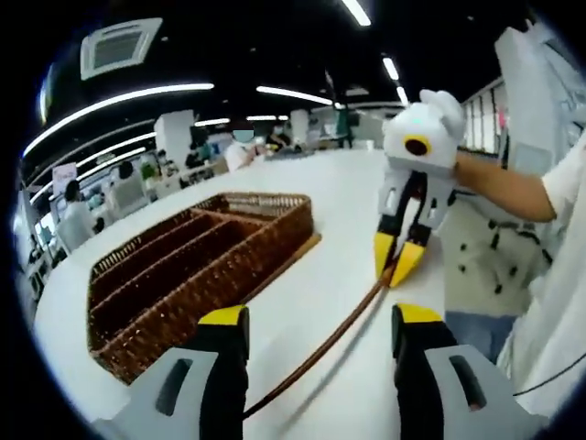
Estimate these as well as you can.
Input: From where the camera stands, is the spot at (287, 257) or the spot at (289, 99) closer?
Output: In the depth comparison of the spot at (287, 257) and the spot at (289, 99), the closer one is the spot at (287, 257).
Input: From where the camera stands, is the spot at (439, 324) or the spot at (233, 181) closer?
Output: In the depth comparison of the spot at (439, 324) and the spot at (233, 181), the closer one is the spot at (439, 324).
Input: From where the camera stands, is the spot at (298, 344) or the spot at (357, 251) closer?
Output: In the depth comparison of the spot at (298, 344) and the spot at (357, 251), the closer one is the spot at (298, 344).
